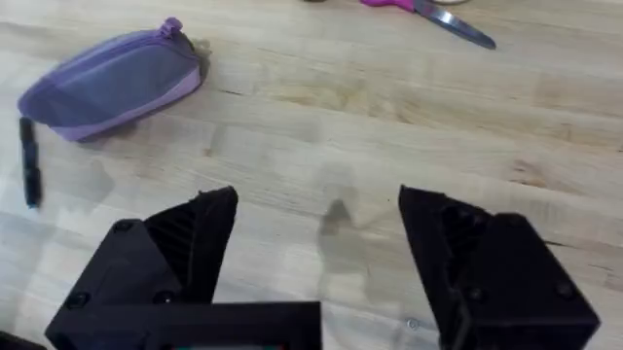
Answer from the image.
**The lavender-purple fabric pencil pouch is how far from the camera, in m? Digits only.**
0.42

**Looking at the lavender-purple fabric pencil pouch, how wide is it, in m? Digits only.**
0.10

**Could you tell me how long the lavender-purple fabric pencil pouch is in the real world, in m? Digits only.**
0.22

